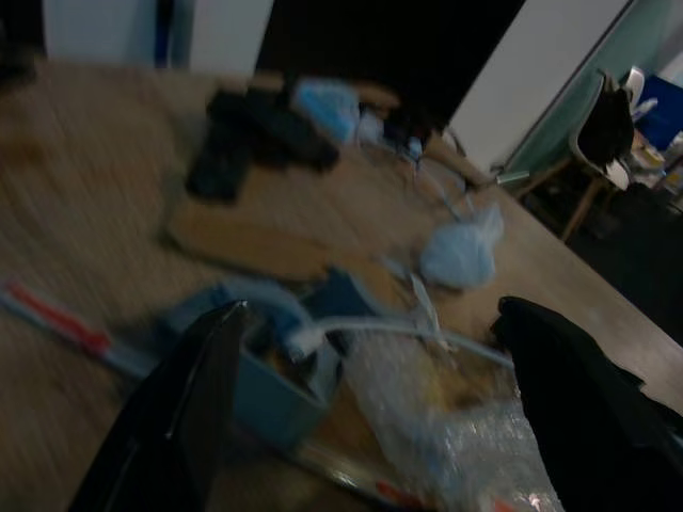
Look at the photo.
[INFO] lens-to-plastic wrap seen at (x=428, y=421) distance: 167 millimetres
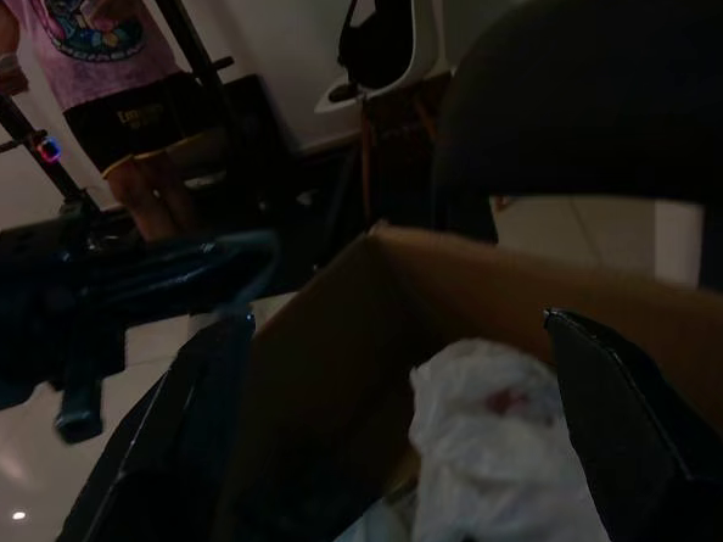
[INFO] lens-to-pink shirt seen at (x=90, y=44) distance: 1233 millimetres
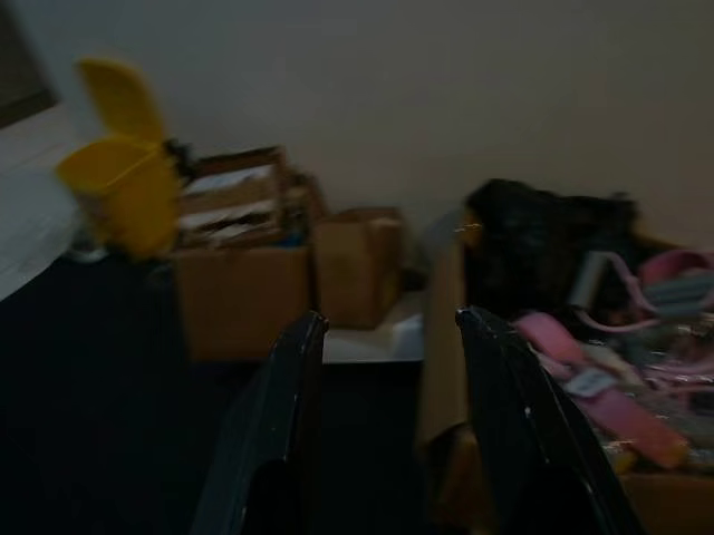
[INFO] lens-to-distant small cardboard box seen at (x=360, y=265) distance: 867 millimetres
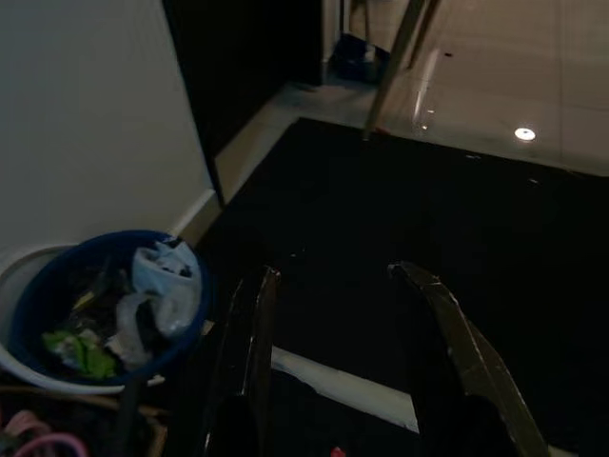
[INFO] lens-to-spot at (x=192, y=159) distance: 1015 millimetres
